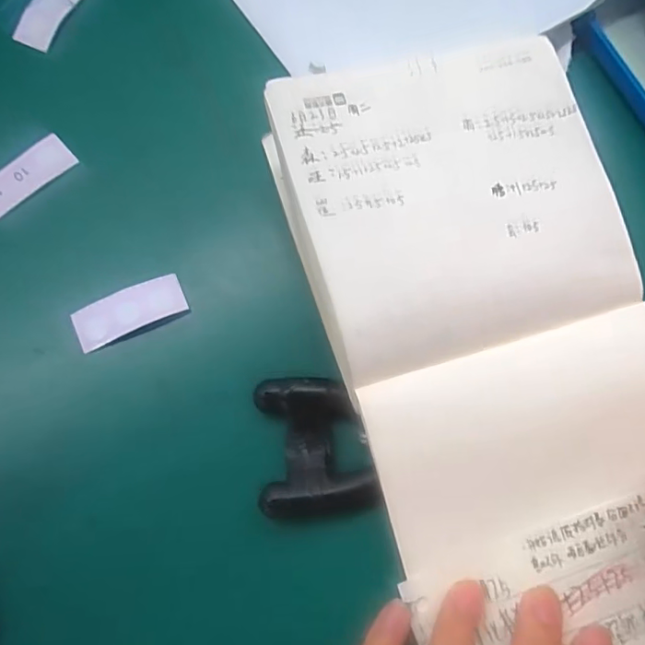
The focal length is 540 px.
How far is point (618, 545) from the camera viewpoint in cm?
19.4

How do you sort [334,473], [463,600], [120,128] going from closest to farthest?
1. [463,600]
2. [334,473]
3. [120,128]

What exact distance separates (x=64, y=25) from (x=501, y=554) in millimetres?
300

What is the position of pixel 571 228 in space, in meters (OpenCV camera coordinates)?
(0.097, -0.037, 0.208)

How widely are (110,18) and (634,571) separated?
32.3 cm

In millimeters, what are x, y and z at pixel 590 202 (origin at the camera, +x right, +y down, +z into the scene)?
(106, -48, 212)

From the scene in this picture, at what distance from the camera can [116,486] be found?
23.5 centimetres

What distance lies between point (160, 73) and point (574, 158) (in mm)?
188

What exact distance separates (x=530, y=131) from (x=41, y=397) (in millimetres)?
227

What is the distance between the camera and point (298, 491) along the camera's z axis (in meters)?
0.20

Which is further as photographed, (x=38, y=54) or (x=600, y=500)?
(x=38, y=54)

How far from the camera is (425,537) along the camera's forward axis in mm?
192

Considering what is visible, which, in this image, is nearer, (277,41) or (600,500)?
(600,500)

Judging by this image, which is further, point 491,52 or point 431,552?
point 491,52

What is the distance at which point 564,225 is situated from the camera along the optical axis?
0.21m

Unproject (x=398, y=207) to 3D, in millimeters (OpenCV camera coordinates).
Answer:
(28, -42, 196)

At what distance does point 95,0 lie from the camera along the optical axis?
263 millimetres

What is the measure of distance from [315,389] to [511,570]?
9.4cm

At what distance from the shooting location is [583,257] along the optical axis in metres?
0.21

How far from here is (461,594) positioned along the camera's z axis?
0.18 metres

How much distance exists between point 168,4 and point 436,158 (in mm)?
162

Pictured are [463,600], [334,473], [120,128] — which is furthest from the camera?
[120,128]

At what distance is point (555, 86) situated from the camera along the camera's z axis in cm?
21.8
